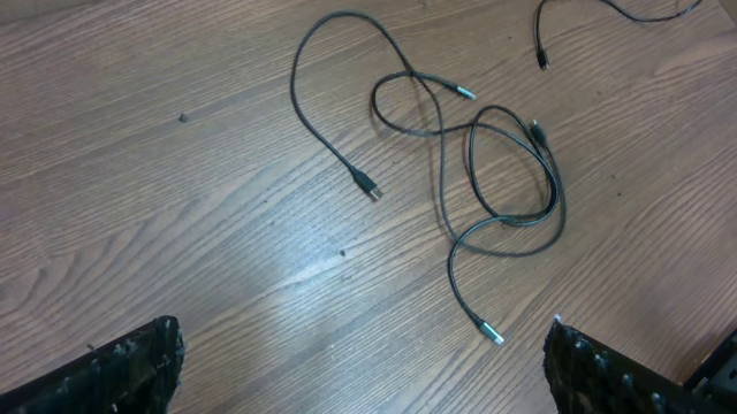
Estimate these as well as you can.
To get my fingers lined up with the silver-tipped connector at (x=487, y=329), which way and how far do I move sideways?
Options: right by 13.6 centimetres | left by 13.6 centimetres
right by 13.6 centimetres
How far forward must the end effector still travel before its fingertips draw even with the silver-tipped connector at (x=487, y=329)?
Options: 17.1 centimetres | 25.3 centimetres | 11.6 centimetres
25.3 centimetres
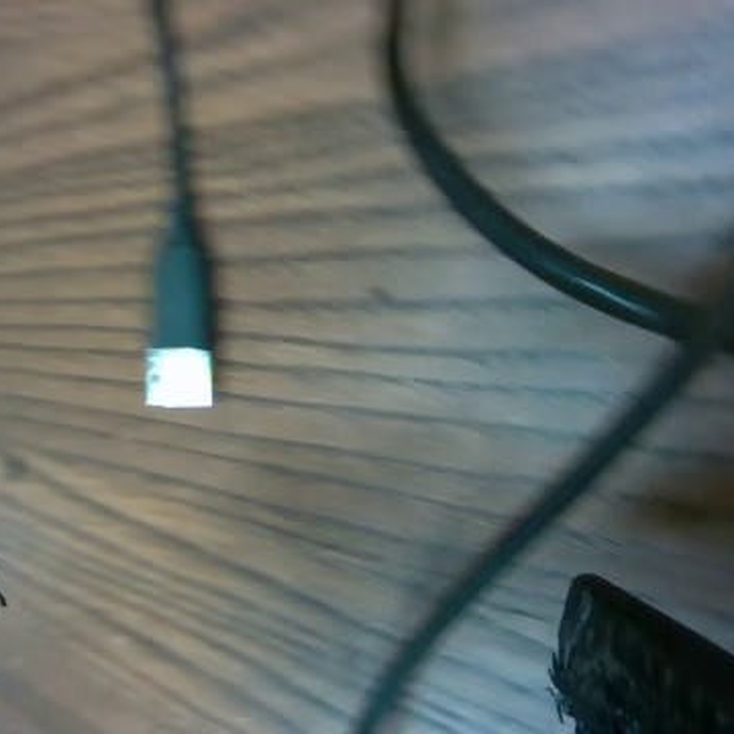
To get my fingers lined up with the silver-tipped connector, which way and how far do I move sideways?
Options: left by 2.4 centimetres | right by 2.4 centimetres
left by 2.4 centimetres
How far forward must the end effector still travel before its fingertips draw even with the silver-tipped connector?
Options: 10.9 centimetres | 17.8 centimetres | 29.1 centimetres | 6.7 centimetres
6.7 centimetres
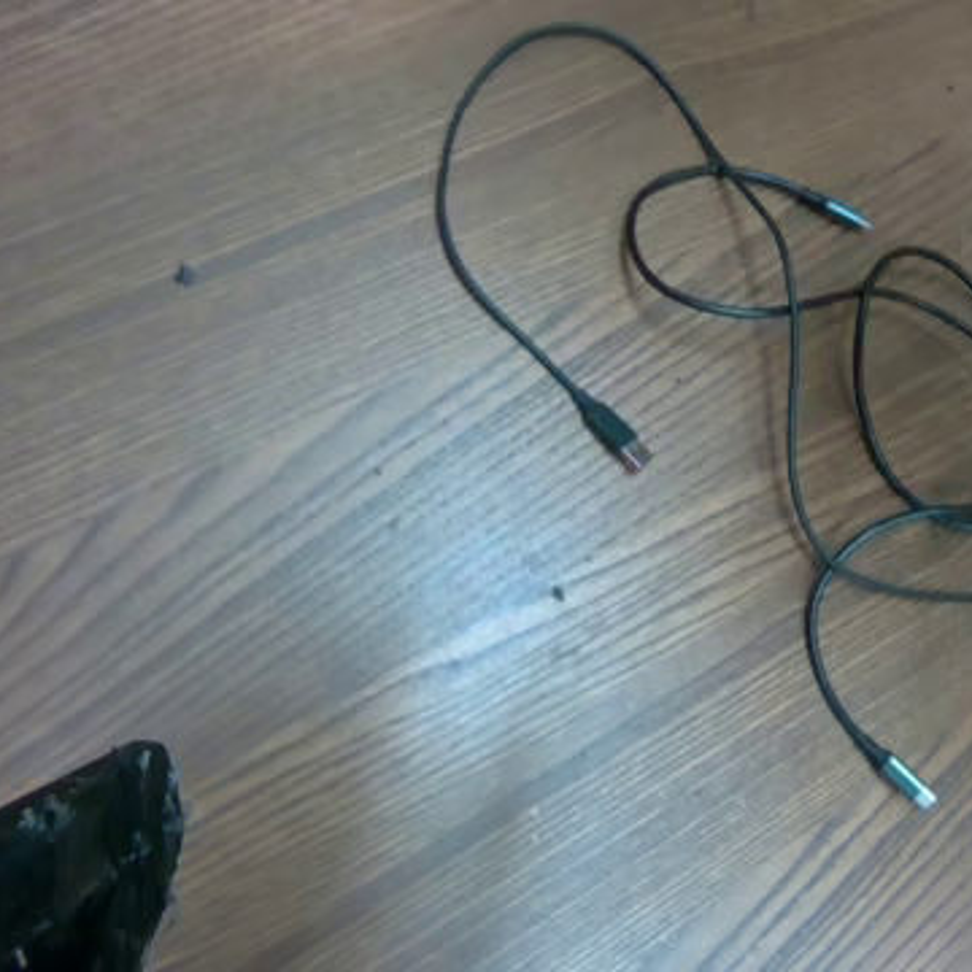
To get my fingers lined up with the silver-tipped connector at (x=900, y=778), which way and how far do I move sideways?
Options: left by 13.8 centimetres | right by 13.8 centimetres
right by 13.8 centimetres
How far forward must the end effector still travel before its fingertips draw even with the silver-tipped connector at (x=900, y=778)?
Options: 25.1 centimetres | 54.3 centimetres
25.1 centimetres
